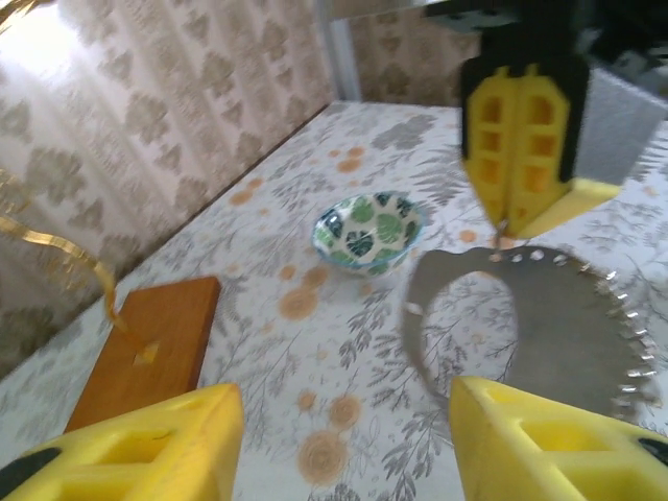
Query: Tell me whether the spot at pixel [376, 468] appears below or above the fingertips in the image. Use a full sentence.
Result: The spot at pixel [376, 468] appears below the fingertips in the image.
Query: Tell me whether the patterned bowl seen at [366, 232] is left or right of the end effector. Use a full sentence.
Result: The lateral correction needed for the patterned bowl seen at [366, 232] is to the right.
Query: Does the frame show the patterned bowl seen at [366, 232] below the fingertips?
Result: No.
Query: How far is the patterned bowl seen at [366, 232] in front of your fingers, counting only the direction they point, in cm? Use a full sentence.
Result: The approach depth from the fingertips to the patterned bowl seen at [366, 232] is about 39.3 centimeters.
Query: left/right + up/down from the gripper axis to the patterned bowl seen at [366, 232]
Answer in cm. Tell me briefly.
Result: Go 3.3 centimeters right and 12.6 centimeters down.
